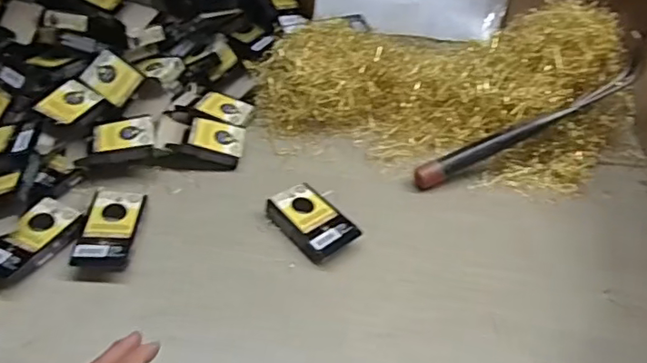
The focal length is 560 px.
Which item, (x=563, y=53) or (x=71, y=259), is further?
(x=563, y=53)

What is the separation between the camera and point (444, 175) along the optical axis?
655 mm

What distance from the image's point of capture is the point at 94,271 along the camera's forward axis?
1.745 ft

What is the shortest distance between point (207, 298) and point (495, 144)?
37.7cm

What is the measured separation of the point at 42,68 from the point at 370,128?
40.2 centimetres

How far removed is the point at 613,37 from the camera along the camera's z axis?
0.699 metres

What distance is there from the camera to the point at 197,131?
2.133 ft

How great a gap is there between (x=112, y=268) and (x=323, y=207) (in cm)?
22.0

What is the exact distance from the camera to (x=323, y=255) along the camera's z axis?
22.29 inches

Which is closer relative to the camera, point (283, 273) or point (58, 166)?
point (283, 273)

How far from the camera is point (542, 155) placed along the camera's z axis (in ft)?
2.330

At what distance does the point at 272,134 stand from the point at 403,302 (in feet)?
0.910

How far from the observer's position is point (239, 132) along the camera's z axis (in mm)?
673

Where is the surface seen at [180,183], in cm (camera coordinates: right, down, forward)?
(-16.3, 0.3, 63.5)

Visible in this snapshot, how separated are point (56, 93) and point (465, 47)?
0.506 m

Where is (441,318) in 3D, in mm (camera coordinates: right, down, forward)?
(113, 132, 535)

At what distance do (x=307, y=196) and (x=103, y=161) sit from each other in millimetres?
230

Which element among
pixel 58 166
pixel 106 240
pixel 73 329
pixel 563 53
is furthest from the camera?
pixel 563 53

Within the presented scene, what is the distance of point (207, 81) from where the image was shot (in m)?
0.763

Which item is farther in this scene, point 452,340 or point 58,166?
point 58,166

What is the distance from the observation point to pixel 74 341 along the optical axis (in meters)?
0.491

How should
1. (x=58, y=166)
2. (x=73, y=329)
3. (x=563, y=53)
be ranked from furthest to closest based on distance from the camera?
1. (x=563, y=53)
2. (x=58, y=166)
3. (x=73, y=329)

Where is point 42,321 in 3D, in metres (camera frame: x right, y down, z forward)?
(-0.251, 0.125, 0.498)
